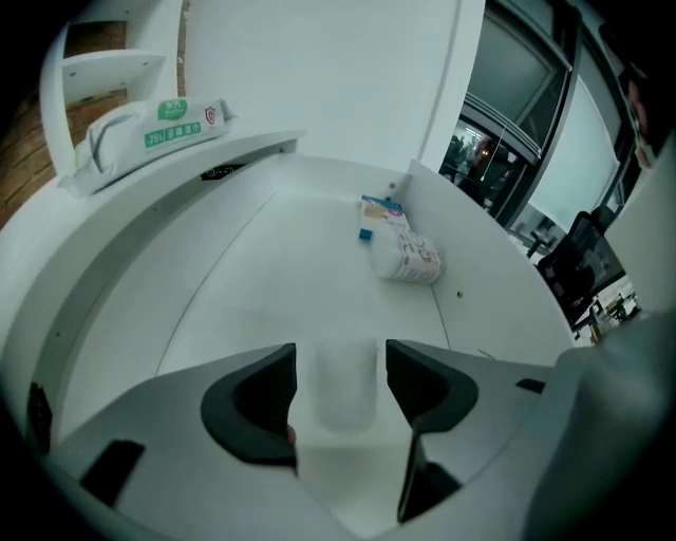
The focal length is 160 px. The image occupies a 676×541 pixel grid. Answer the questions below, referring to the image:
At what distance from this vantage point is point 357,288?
0.177 metres

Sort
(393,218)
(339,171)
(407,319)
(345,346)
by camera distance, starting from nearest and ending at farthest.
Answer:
(345,346)
(407,319)
(393,218)
(339,171)

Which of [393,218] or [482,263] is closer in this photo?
[482,263]

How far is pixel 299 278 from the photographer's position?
17.6 cm

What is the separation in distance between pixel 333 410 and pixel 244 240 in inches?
8.83

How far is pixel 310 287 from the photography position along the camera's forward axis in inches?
6.68

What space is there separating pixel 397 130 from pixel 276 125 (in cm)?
45.1

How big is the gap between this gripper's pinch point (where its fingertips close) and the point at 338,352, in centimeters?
2.9

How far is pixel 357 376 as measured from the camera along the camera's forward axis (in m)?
0.117

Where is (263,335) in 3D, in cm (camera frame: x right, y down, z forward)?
(-6.8, 6.0, 12.9)

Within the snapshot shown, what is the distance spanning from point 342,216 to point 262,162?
174 millimetres

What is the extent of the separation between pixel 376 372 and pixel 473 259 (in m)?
0.141

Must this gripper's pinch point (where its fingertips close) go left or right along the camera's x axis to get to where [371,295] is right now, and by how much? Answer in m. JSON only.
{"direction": "right", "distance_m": 0.028}

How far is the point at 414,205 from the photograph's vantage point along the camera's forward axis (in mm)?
268

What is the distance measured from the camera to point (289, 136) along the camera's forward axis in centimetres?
23.6

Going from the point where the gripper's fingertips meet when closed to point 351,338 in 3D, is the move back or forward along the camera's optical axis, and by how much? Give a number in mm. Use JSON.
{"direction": "forward", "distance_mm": 29}

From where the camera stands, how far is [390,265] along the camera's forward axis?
17.2cm

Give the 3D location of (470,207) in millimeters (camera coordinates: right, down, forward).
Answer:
(141, -66, 136)

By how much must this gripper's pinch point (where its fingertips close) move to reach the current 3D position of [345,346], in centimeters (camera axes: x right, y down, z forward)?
(-0.2, 1.6, 2.4)

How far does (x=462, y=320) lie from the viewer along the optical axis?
0.437 feet

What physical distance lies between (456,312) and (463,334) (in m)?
0.024

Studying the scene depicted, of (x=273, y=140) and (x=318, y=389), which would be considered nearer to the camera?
(x=318, y=389)

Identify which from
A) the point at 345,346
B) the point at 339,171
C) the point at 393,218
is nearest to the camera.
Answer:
the point at 345,346

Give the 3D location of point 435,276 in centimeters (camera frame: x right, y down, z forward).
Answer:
(11.6, 0.9, 17.5)

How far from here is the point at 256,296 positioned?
0.501 feet

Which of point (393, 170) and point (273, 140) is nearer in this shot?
point (273, 140)

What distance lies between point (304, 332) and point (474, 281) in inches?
6.62
